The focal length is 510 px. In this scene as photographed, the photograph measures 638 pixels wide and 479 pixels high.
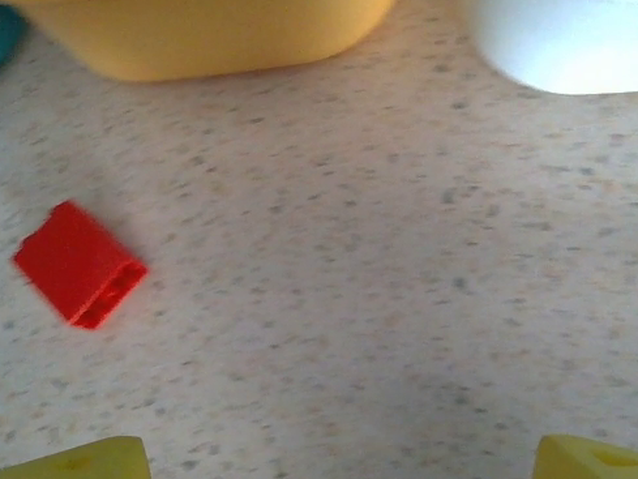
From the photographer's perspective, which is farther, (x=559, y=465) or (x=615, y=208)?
(x=615, y=208)

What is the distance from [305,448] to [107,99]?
0.543ft

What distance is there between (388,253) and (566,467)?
0.351ft

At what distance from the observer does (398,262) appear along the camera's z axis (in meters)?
0.178

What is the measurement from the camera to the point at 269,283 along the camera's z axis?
0.184 metres

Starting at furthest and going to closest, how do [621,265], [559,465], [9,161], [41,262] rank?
[9,161], [41,262], [621,265], [559,465]

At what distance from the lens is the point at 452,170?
18.4 centimetres

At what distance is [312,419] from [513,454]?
0.065 meters

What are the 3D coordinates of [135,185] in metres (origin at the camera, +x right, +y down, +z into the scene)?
(-0.074, -0.021, 0.208)

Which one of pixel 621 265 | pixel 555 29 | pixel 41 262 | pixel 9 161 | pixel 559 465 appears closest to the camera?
pixel 559 465

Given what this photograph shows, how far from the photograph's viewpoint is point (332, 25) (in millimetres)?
182

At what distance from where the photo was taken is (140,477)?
0.089m

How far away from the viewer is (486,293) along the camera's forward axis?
0.554 feet

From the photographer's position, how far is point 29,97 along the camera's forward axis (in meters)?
0.233

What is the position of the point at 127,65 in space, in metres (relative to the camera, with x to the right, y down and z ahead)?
(-0.073, -0.066, 0.200)

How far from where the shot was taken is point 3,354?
0.196 m

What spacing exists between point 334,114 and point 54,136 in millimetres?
122

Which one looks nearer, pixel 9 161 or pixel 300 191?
pixel 300 191

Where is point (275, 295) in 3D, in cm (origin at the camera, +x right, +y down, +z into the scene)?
(-1.5, 2.0, 18.2)

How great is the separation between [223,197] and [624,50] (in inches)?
5.49

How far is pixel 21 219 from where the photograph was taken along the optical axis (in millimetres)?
214

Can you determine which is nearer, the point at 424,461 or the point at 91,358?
the point at 424,461

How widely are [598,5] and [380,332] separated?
0.111 m
